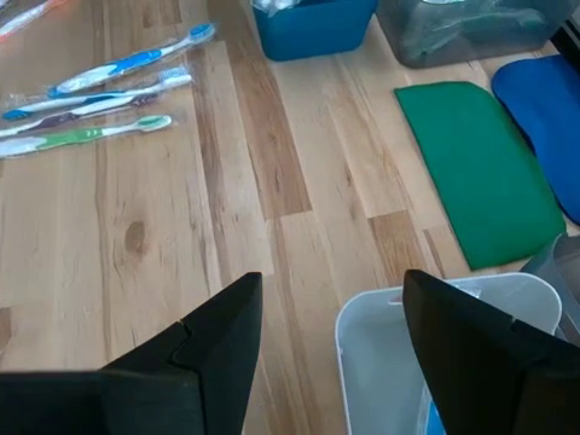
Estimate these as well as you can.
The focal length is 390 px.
The estimated depth of the table at (90,103) from the camera is 39 cm.
The 3D distance between the table at (90,103) and the point at (479,256) comes to 39 cm.
Measured point to point, the point at (45,247) and the point at (480,212) are 38 cm apart.
In camera coordinates, the point at (123,348) has a depth of 30 cm.
The distance between the lens and the point at (39,340) is 30 cm.
